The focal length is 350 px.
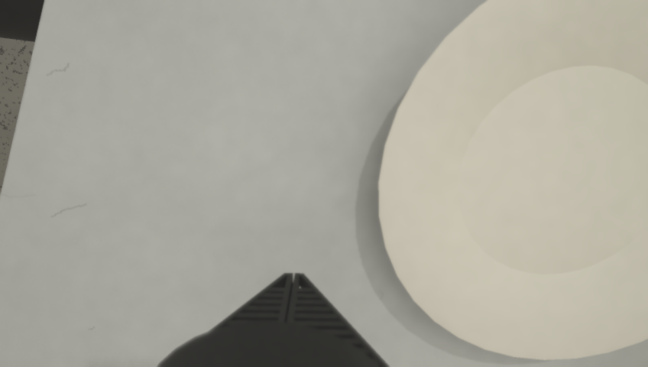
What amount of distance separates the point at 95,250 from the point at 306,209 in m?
0.091

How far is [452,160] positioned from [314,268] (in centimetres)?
7.2

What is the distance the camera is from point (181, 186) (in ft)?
0.462

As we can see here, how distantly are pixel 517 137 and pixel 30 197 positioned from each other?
0.191 m

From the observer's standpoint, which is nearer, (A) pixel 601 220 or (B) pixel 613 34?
(B) pixel 613 34

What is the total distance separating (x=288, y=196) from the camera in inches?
5.59

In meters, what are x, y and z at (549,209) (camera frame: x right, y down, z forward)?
(0.089, 0.010, 0.139)

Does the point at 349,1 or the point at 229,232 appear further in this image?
the point at 229,232

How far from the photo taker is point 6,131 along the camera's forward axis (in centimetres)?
100.6

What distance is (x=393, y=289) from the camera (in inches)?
6.07

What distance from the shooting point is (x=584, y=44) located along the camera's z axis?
119mm

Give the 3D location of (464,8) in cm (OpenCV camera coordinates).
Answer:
(4.9, -6.1, 12.3)

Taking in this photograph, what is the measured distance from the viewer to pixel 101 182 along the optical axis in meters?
0.140

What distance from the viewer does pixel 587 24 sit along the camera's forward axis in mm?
114

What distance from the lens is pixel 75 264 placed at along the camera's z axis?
0.150 metres

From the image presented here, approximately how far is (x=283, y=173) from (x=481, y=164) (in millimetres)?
76
